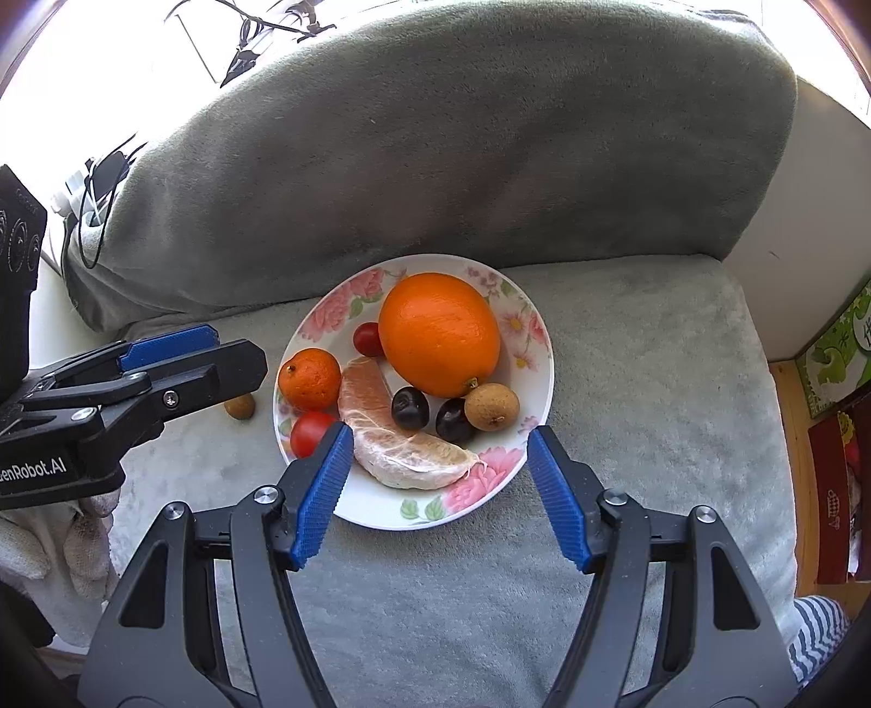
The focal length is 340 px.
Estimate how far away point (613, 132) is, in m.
0.137
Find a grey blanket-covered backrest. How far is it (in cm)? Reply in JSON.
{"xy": [500, 134], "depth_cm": 15.3}
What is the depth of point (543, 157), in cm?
16.2
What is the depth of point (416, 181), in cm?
18.6
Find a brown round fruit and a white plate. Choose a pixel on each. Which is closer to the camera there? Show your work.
Brown round fruit: at (491, 404), depth ≈ 16.0 cm
White plate: at (524, 367), depth ≈ 18.4 cm
Comparison: 16.0 < 18.4
Closer to the camera: brown round fruit
